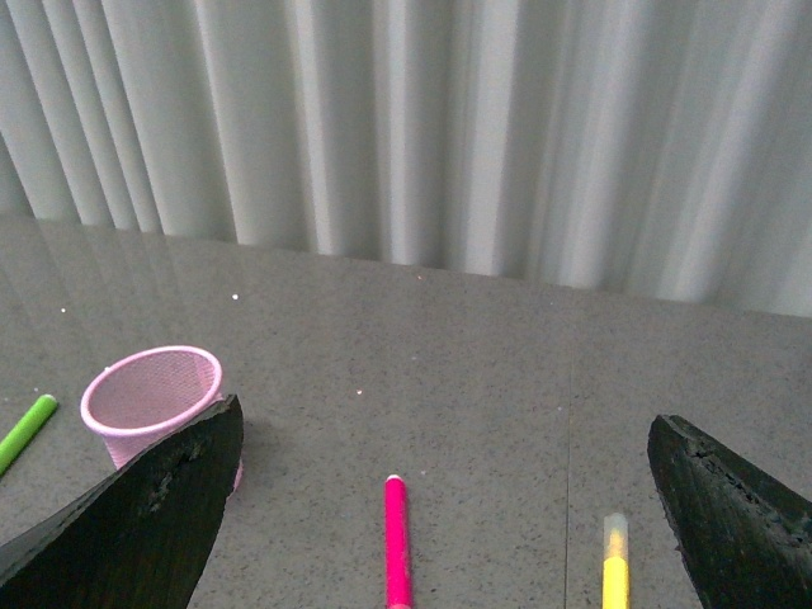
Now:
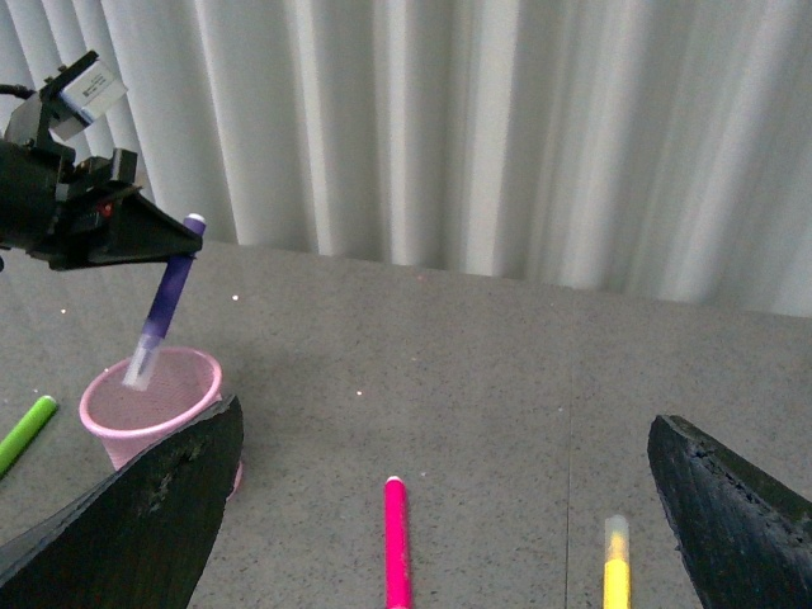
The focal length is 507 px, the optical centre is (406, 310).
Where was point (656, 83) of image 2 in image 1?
[655, 83]
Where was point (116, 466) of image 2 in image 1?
[116, 465]
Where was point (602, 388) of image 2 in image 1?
[601, 387]
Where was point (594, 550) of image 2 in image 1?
[593, 548]
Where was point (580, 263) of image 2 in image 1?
[579, 262]
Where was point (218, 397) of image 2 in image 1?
[219, 396]
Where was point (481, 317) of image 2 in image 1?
[481, 317]
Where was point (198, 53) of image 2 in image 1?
[198, 53]
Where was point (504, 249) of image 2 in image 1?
[503, 248]
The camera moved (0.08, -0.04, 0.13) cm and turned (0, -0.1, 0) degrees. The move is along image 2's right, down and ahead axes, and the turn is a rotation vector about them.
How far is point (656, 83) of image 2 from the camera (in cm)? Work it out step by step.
Match in image 1: (655, 83)
Lens distortion: small
Without the rotation = (655, 83) rotated by (0, 0.1, 0) degrees = (656, 83)
Shift in x = 656 − 656 = 0 px, too small to triangulate
Estimated depth ≈ 54.1 cm
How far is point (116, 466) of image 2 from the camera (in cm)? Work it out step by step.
Match in image 1: (116, 465)
Lens distortion: small
Without the rotation = (116, 465) rotated by (0, 0.1, 0) degrees = (117, 465)
Shift in x = 117 − 116 = 1 px, too small to triangulate
Estimated depth ≈ 33.9 cm
